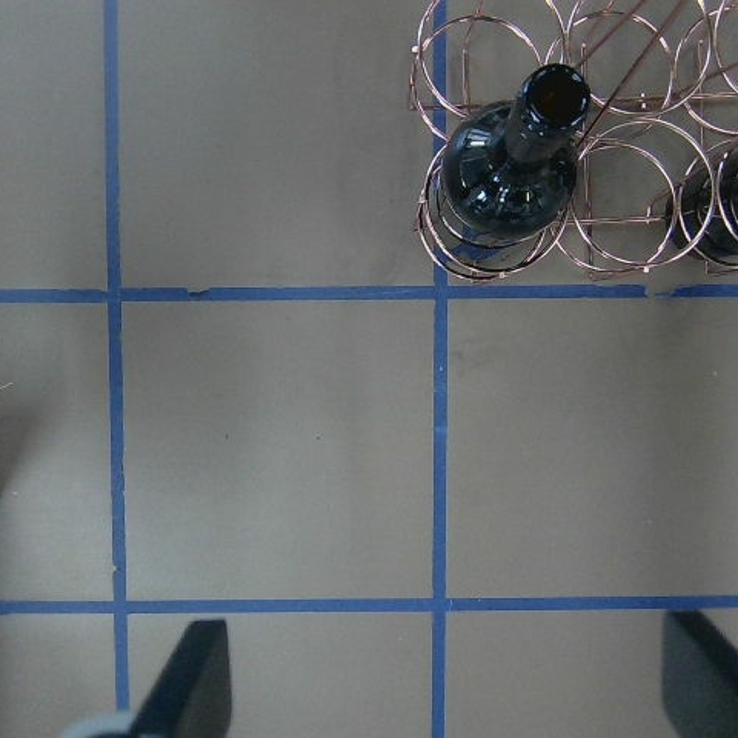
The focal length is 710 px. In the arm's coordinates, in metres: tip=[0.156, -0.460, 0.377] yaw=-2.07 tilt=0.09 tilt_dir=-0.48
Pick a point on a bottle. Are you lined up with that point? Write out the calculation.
Bottle: pixel (509, 160)
Spot straight below the gripper: (407, 446)
Offset right in the image ≈ 0.049 m
Offset up in the image ≈ 0.158 m
Image right, in the arm's axes = (cos(yaw), sin(yaw)) = (cos(-2.07), sin(-2.07)) = (-0.479, -0.878)
Image up, in the arm's axes = (-sin(yaw), cos(yaw)) = (0.878, -0.479)
Move = offset right * image right + offset up * image up = 0.049 * (-0.479, -0.878) + 0.158 * (0.878, -0.479) = (0.115, -0.119) m
New position = tip + move = (0.156, -0.460) + (0.115, -0.119) = (0.271, -0.579) m
Distance to move = sqrt(0.115^2 + (-0.119)^2) = 0.165 m
Lined up (within 0.02 m)? 0.165 >= 0.02, so no
